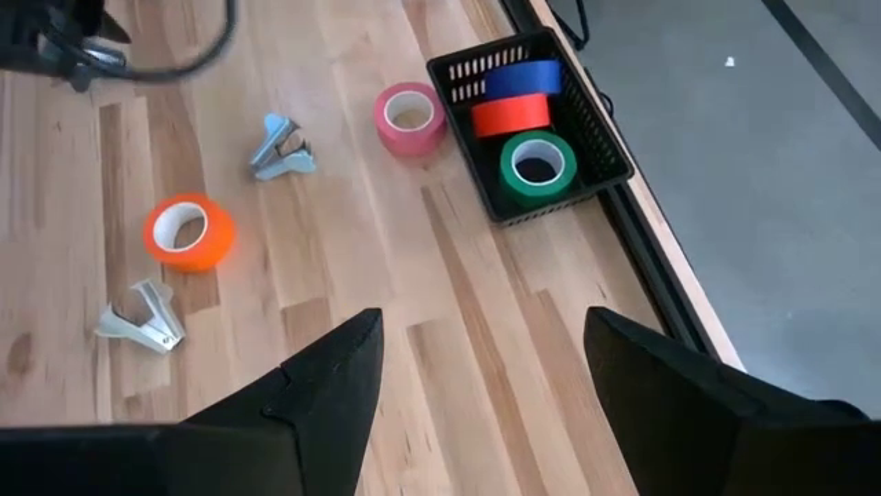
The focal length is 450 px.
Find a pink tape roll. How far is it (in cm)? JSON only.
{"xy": [410, 142], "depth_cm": 37.9}
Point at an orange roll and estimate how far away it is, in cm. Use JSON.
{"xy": [187, 207], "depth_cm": 35.7}
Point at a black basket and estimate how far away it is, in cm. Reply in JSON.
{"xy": [457, 69], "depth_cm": 37.6}
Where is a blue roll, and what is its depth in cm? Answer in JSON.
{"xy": [525, 77], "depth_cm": 34.0}
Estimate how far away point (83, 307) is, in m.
0.351
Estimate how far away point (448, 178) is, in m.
0.387
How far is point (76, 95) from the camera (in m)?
0.428
